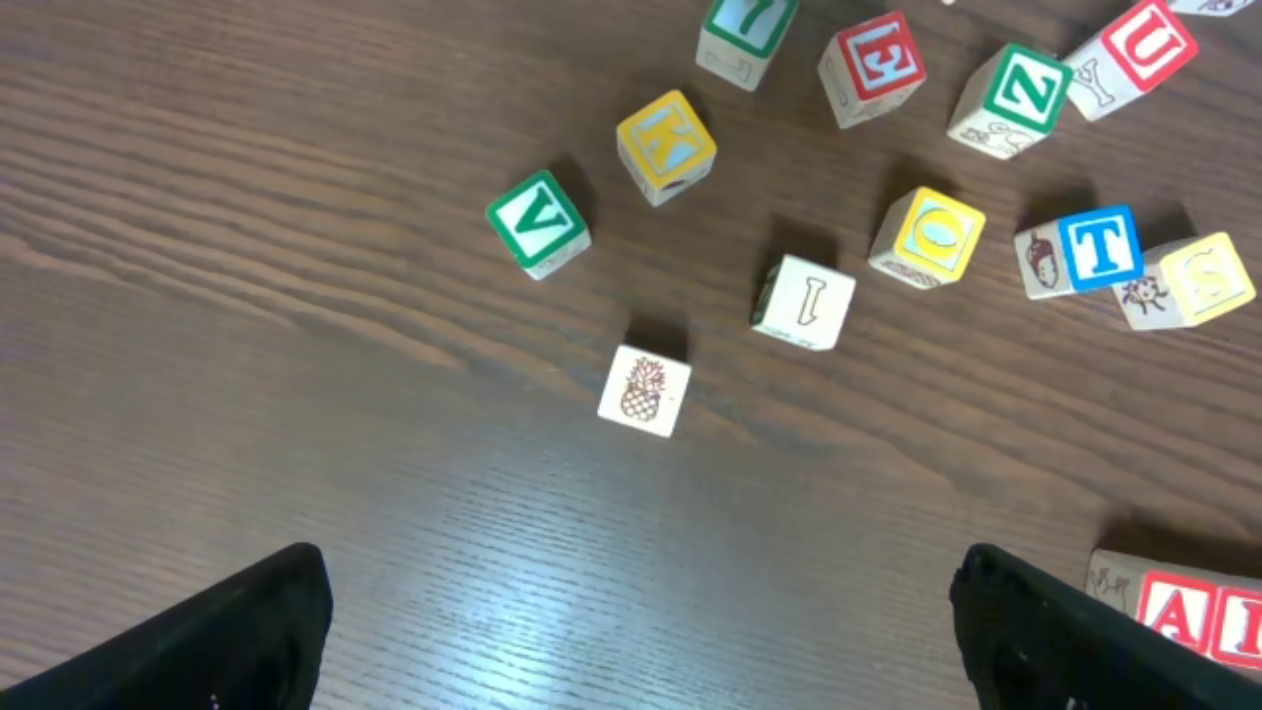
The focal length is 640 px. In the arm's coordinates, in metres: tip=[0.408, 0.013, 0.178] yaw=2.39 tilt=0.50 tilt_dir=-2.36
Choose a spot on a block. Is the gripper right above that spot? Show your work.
Block: at (1190, 608)
Where the gripper would land: (624, 452)
Error right in the picture ≈ 0.223 m
Error up in the picture ≈ -0.057 m
Picture right, in the arm's axes = (cos(yaw), sin(yaw)) = (cos(2.39), sin(2.39)) = (-0.731, 0.683)
Picture up, in the arm's axes = (-sin(yaw), cos(yaw)) = (-0.683, -0.731)
Move = error right × picture right + error up × picture up = 0.223 × (-0.731, 0.683) + (-0.057) × (-0.683, -0.731) = (-0.124, 0.194) m
Goal = tip + move = (0.408, 0.013) + (-0.124, 0.194) = (0.284, 0.207) m
Length of the move = √((-0.124)² + 0.194²) = 0.230 m
Lined up (within 0.02 m)? 0.230 ≥ 0.02, so no
